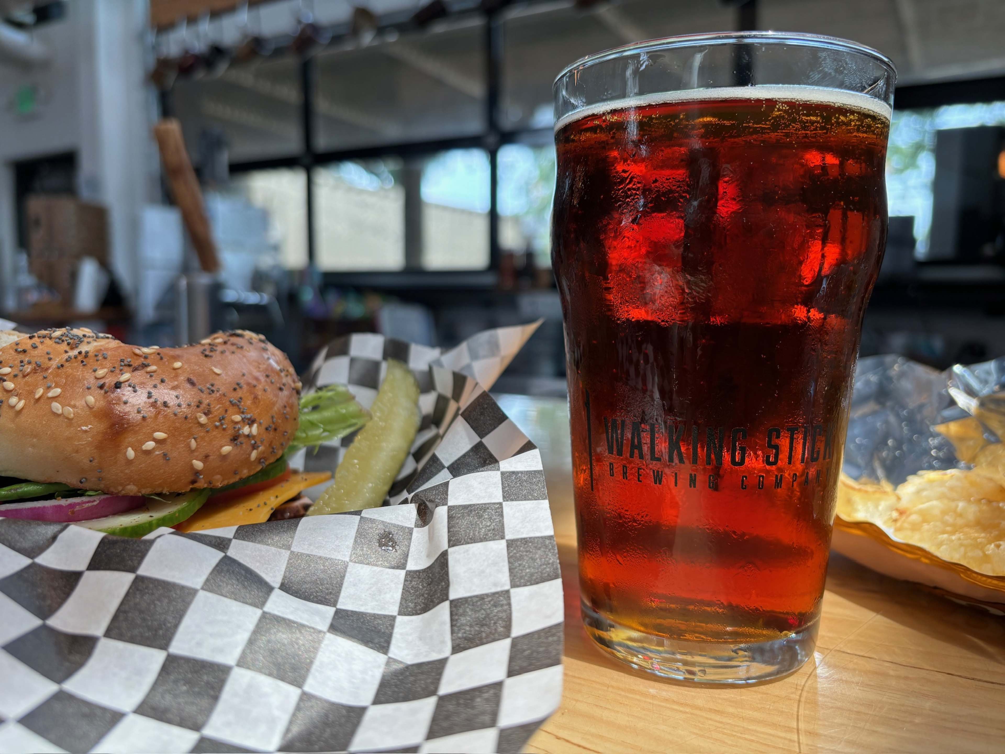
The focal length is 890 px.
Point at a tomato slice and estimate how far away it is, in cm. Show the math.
Position in the image: (250, 489)
Endpoints: (212, 501), (289, 476)
Apparent span = √((289 − 212)² + (501 − 476)²) = 81 px
Actual span ≈ 2.6 cm
Depth = focal length × actual span ÷ apparent span = 890 × 2.6 ÷ 81 = 28.6 cm
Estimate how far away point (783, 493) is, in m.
0.184
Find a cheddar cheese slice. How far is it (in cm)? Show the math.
Position in the image: (251, 504)
Endpoints: (179, 530), (330, 476)
Apparent span = √((330 − 179)² + (530 − 476)²) = 160 px
Actual span ≈ 4.9 cm
Depth = focal length × actual span ÷ apparent span = 890 × 4.9 ÷ 160 = 27.3 cm
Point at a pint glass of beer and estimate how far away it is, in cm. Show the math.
Position in the image: (714, 334)
Endpoints: (693, 676), (734, 37)
Apparent span = √((734 − 693)² + (676 − 37)²) = 640 px
Actual span ≈ 13.2 cm
Depth = focal length × actual span ÷ apparent span = 890 × 13.2 ÷ 640 = 18.4 cm
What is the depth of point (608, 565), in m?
0.195
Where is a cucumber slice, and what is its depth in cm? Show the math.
Position in the image: (150, 515)
Endpoints: (76, 525), (208, 499)
Apparent span = √((208 − 76)² + (525 − 499)²) = 135 px
Actual span ≈ 3.8 cm
Depth = focal length × actual span ÷ apparent span = 890 × 3.8 ÷ 135 = 25.1 cm
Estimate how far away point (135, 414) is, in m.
0.248
